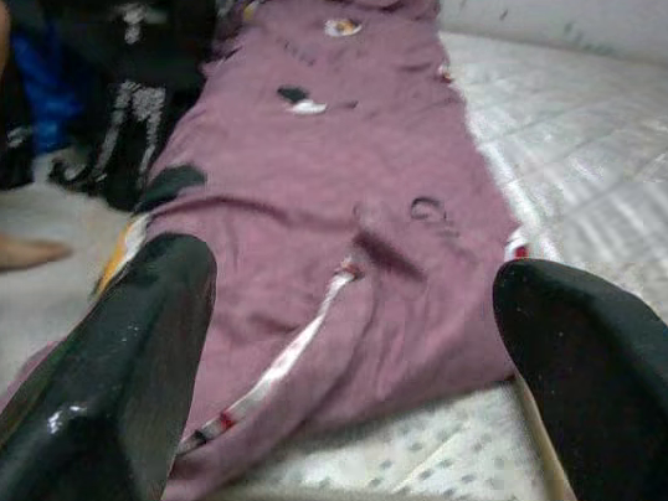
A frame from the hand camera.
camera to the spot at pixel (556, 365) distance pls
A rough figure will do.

About 8cm.

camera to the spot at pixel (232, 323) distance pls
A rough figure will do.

About 36cm.

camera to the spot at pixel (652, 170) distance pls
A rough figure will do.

About 81cm.

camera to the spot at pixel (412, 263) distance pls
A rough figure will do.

About 39cm.

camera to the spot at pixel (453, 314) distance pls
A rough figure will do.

About 37cm.

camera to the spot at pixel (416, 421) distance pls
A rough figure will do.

About 36cm.

